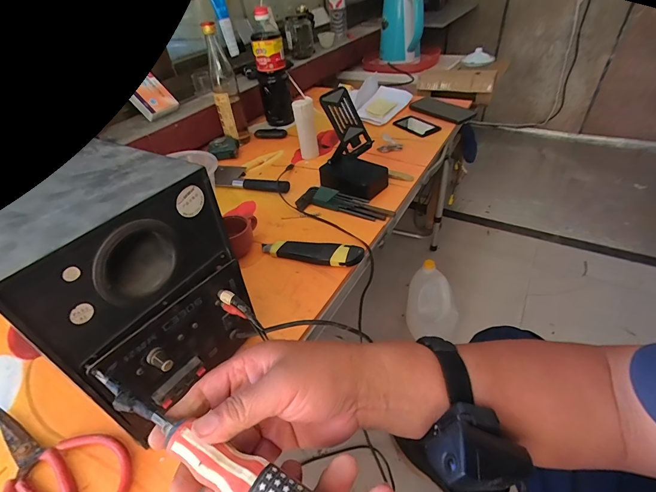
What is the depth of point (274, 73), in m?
0.84
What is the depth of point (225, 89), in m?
0.77
